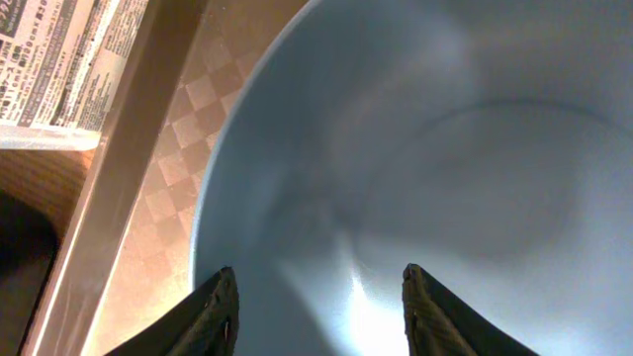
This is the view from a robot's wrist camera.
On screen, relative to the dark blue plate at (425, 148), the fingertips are lower.
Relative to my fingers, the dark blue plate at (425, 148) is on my right.
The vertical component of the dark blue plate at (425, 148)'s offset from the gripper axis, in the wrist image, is 1 in up.
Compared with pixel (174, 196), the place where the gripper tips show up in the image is lower.
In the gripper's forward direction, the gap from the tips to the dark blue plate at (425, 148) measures 2 in.
